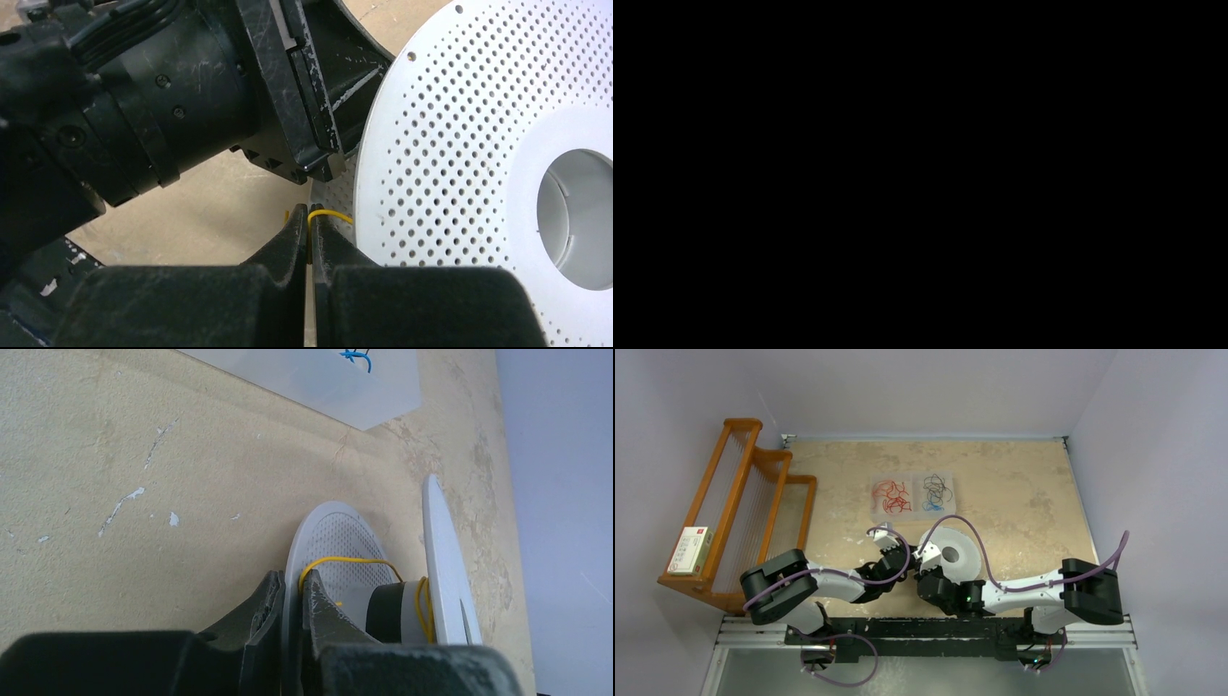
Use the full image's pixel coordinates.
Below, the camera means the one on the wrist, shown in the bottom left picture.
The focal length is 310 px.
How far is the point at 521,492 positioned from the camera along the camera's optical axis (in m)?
0.62

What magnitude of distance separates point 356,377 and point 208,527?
13.6 cm

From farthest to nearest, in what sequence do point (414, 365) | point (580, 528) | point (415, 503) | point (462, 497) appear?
point (580, 528) → point (462, 497) → point (415, 503) → point (414, 365)

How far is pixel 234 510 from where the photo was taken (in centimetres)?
18.8

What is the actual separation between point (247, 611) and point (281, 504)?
128 millimetres

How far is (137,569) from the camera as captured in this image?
0.15m

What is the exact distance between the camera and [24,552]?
0.403ft

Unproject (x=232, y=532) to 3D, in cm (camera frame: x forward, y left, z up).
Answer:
(18.6, 4.7, -0.4)

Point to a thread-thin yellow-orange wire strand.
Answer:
(354, 561)

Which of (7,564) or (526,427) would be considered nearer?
(7,564)

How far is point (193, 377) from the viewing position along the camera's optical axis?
18.2 cm

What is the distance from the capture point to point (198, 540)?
17.1cm

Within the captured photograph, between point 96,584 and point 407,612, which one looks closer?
point 96,584

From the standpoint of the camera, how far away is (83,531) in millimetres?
136

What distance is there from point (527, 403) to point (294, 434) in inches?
25.02

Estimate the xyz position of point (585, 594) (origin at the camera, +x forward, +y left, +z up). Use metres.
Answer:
(0.528, -0.471, -0.118)

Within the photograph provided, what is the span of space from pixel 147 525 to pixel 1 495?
53 mm

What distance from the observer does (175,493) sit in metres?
0.17
